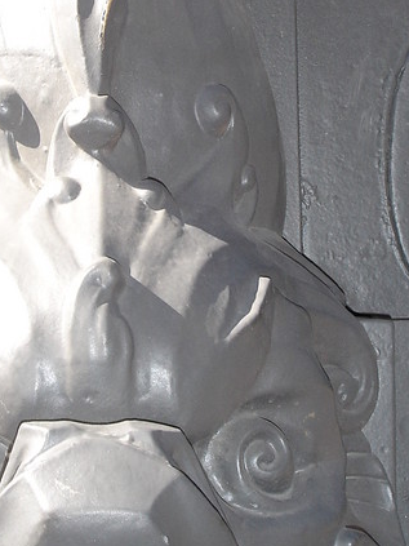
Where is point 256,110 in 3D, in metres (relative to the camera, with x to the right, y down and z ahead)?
(0.09, -0.27, 1.97)

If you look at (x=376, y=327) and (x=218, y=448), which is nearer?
(x=218, y=448)

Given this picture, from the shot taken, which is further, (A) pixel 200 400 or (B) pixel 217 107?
(B) pixel 217 107

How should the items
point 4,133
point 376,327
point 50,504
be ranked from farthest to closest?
point 376,327
point 4,133
point 50,504

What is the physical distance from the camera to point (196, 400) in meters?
1.57

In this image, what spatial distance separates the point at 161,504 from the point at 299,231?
3.36 ft

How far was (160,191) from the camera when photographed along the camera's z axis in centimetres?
173

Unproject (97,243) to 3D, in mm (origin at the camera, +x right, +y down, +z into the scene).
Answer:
(-148, -41, 1626)

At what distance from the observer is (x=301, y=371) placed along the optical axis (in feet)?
5.51

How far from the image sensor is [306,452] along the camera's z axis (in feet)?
5.50

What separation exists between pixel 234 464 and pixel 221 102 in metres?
0.58

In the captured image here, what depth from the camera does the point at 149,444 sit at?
149 centimetres

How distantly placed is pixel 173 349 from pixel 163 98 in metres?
0.47

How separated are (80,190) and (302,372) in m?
0.41

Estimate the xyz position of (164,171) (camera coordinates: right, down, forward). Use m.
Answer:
(-0.06, -0.16, 1.83)

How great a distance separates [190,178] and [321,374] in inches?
14.7

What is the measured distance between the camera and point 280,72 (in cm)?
238

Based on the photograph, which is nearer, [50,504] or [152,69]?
[50,504]

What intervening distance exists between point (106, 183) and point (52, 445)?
0.40 m

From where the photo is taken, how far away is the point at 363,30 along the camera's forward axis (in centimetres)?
242

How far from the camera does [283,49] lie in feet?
7.82

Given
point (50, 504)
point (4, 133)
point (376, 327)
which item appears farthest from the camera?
point (376, 327)

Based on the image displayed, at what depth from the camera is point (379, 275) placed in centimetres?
240
